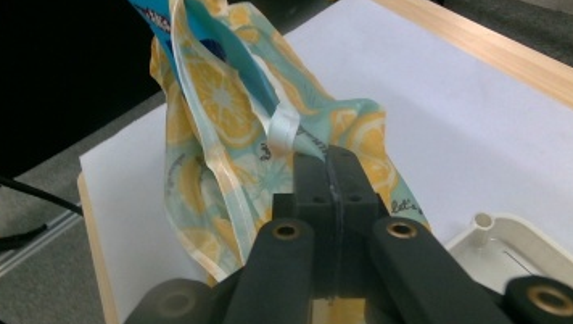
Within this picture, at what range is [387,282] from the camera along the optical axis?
6.3 cm

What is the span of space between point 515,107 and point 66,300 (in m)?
1.38

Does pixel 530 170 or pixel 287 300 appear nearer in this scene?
pixel 287 300

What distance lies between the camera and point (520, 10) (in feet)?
4.39

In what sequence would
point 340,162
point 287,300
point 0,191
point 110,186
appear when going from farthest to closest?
point 0,191
point 110,186
point 340,162
point 287,300

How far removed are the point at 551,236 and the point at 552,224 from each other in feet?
0.04

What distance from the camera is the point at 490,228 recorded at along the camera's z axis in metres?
0.28

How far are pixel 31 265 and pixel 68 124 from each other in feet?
1.74

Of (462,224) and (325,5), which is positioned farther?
(325,5)

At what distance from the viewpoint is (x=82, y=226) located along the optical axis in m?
1.33

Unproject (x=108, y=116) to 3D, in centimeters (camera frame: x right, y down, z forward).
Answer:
(-70.5, -17.9, 138.7)

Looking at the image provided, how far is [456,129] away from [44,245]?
4.910 feet

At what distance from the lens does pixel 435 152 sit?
1.208 feet

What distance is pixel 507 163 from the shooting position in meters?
0.34

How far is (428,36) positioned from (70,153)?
1.58 m

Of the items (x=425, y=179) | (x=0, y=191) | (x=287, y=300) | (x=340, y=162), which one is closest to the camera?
(x=287, y=300)

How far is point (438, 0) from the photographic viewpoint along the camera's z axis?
130.1 cm

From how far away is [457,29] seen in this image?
47.9 centimetres

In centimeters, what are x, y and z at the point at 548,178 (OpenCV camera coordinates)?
(24.5, 1.5, 32.2)

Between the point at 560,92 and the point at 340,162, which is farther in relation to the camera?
the point at 560,92

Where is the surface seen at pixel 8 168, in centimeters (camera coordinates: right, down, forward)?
(-106.9, 2.4, 135.1)

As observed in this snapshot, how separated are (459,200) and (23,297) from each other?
1.47 m

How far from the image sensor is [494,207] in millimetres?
321
